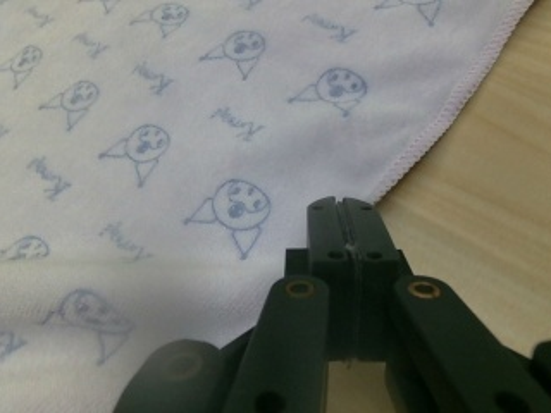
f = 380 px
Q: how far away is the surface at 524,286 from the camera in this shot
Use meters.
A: Somewhere near 0.113 meters.
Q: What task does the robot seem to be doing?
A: It seems to be getting ready to grasp or move the cloth, perhaps to fold it.
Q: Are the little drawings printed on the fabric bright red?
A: No, the printed drawings are blue.
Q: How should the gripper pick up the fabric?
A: Pinch it gently by an edge.
